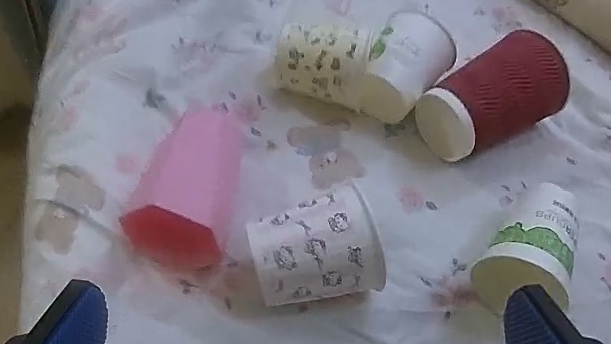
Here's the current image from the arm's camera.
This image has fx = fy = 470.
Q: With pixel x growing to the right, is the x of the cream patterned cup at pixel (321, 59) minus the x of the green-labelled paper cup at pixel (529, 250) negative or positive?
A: negative
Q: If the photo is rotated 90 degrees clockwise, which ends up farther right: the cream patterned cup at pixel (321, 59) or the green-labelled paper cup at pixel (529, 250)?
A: the cream patterned cup
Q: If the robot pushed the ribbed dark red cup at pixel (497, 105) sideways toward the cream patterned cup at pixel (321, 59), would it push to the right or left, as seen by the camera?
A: left
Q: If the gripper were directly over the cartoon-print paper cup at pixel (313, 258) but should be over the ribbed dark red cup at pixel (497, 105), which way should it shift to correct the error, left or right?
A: right
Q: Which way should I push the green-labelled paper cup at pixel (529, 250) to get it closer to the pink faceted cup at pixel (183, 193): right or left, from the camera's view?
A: left
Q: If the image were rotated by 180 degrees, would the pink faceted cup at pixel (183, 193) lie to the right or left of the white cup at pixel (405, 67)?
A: right
